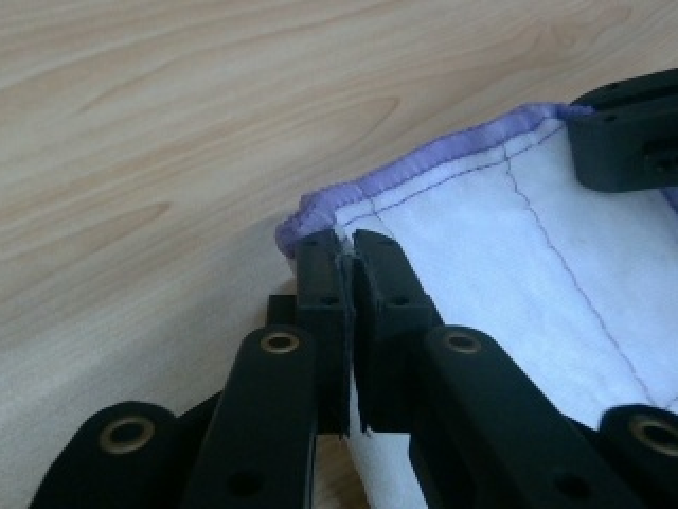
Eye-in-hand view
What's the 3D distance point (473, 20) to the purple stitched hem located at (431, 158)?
128 mm.
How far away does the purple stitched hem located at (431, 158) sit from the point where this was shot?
128 mm.
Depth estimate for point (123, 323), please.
120 mm.
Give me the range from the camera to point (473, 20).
219 mm.
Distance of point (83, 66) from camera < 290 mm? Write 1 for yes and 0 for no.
1
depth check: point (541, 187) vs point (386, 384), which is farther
Point (541, 187).
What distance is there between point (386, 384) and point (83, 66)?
153 mm.
